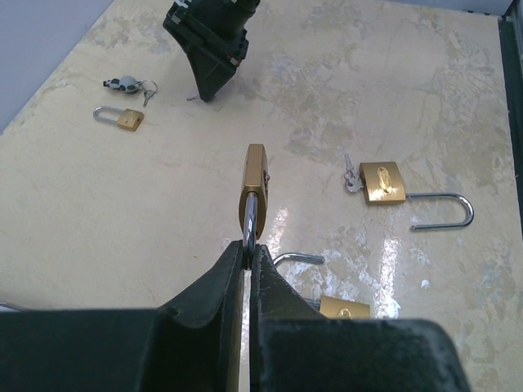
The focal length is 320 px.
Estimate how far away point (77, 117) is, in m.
0.465
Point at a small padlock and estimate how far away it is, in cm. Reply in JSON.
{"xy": [129, 120], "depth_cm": 44.5}
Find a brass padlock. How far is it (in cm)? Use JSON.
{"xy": [384, 188], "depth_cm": 38.2}
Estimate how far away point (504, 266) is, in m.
0.351
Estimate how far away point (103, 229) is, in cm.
38.0
